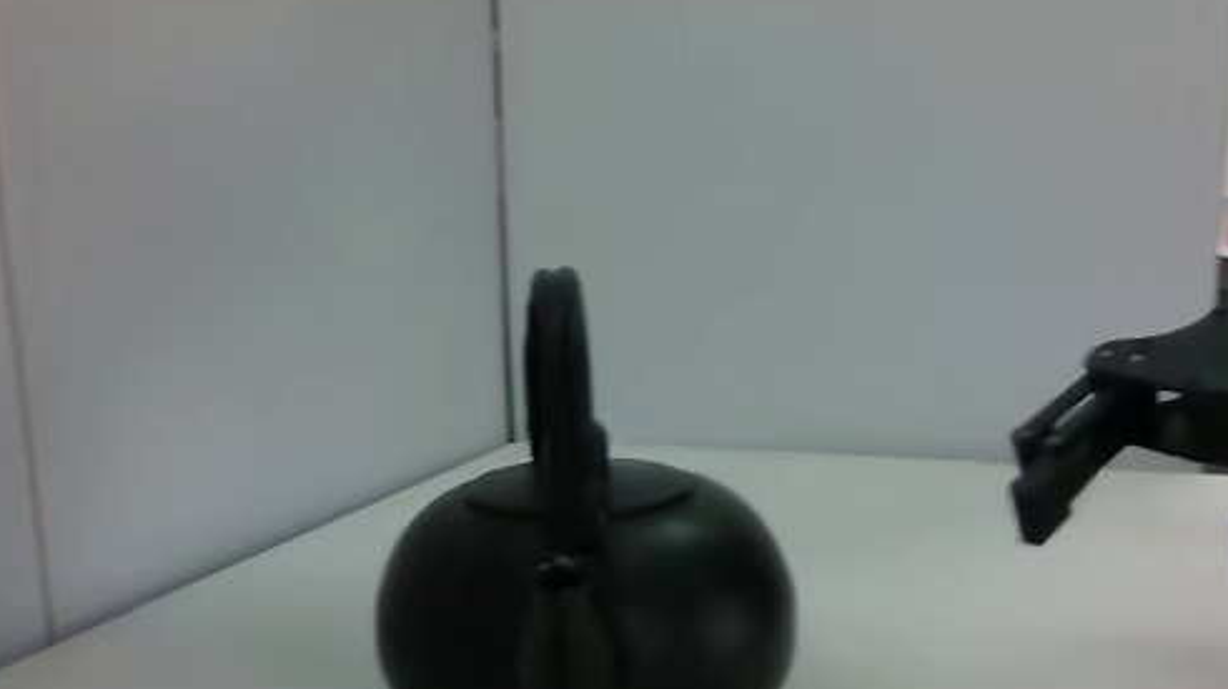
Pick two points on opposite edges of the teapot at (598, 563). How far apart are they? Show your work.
Actual size ≈ 11.7 cm
Endpoints: (453, 488), (791, 663)
Apparent size = √((791 − 453)² + (663 − 488)²) = 381 px
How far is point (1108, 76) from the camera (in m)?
0.774
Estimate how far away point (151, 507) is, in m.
0.708
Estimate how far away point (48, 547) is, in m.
0.656
